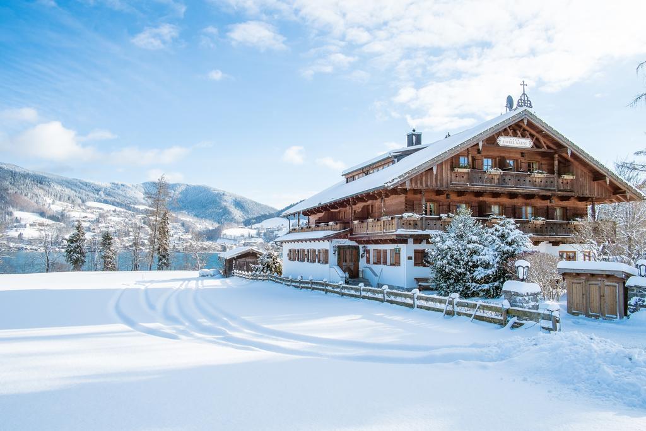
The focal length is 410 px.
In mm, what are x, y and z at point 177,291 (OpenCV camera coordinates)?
(-10327, 5421, 29453)

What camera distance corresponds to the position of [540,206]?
31125 mm

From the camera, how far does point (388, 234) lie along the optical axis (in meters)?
26.6

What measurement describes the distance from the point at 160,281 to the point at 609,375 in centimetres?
3780

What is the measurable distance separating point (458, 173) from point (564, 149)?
8.88 meters

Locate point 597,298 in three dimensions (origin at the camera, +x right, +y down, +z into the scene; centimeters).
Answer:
(1086, 330, 1644)

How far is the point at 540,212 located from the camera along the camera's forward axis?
31.1 m

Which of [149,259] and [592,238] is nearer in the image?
[592,238]

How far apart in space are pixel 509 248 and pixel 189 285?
25723mm

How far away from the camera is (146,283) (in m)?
36.7

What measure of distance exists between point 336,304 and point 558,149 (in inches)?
849

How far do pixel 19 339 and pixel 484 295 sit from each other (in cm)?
1959

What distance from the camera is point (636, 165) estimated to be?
62.0 ft

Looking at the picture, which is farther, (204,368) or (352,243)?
(352,243)

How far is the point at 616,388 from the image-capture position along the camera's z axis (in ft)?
25.9

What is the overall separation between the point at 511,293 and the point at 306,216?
33.9m

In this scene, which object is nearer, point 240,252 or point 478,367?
point 478,367

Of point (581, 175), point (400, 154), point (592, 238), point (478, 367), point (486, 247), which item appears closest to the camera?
point (478, 367)

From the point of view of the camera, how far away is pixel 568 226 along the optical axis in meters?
29.9

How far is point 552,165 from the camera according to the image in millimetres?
31297

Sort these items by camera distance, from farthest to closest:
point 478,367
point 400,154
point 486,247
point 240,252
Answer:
point 240,252
point 400,154
point 486,247
point 478,367

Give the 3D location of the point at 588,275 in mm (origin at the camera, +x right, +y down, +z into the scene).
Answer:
(10654, 2407, 16656)

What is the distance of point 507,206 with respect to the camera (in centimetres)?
3020
